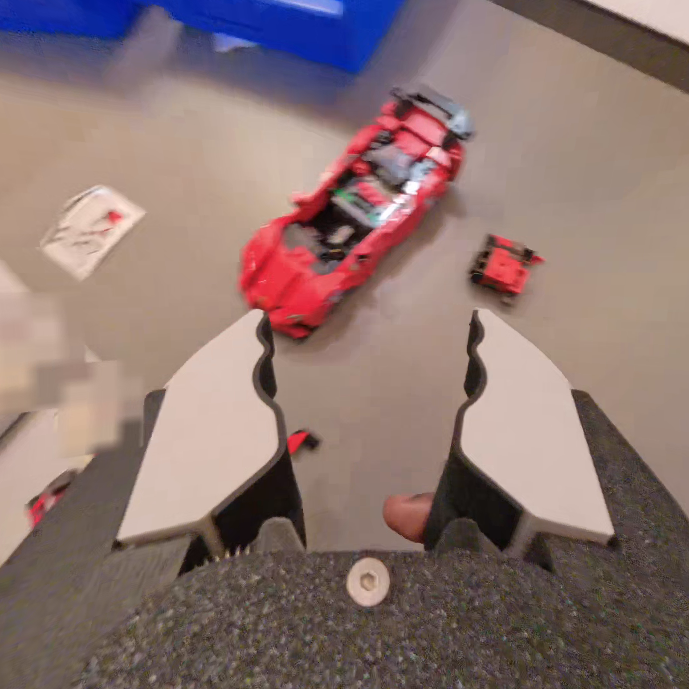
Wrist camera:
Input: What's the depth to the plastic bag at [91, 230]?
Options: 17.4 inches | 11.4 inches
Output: 11.4 inches
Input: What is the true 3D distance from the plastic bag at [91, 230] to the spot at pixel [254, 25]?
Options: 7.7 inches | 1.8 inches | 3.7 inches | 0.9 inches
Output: 7.7 inches
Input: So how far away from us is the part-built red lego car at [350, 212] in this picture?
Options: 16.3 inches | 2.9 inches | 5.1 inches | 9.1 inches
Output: 9.1 inches
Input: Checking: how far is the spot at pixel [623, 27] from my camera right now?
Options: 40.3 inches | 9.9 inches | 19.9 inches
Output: 9.9 inches
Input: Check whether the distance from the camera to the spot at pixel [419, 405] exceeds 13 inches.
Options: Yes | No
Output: No
